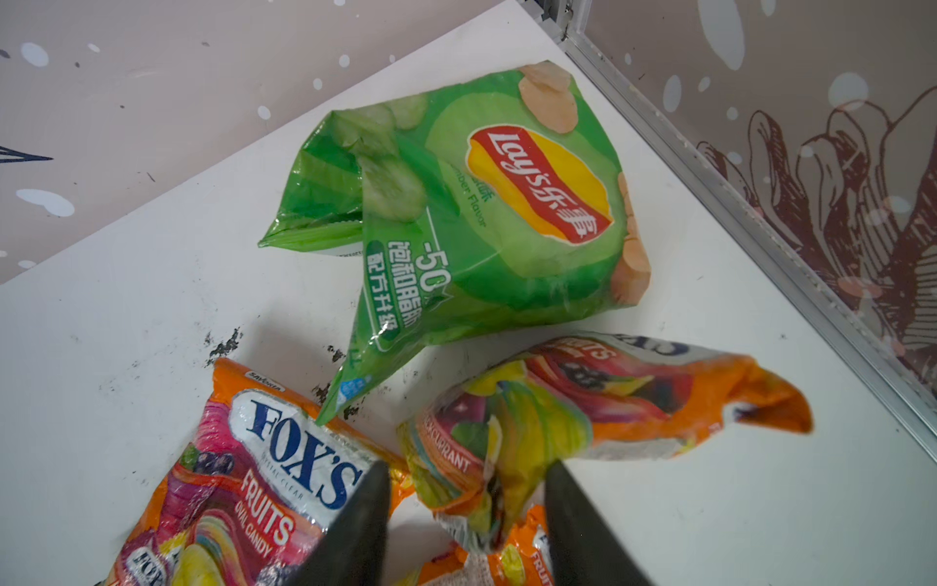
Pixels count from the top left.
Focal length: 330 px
### The multicoloured packet near (x=249, y=499) is how far from the camera (centimeters)? No need to be exact.
It's 17cm away.

### How far from the camera would you say the green packet near (x=470, y=179) is (centimeters)? No need to be exact.
Maybe 14cm.

### how much sideways and how much vertical for the gripper to target the multicoloured packet near (x=249, y=499)
Report lengths in centimeters. No need to be exact.
11cm left and 8cm down, then it's aligned.

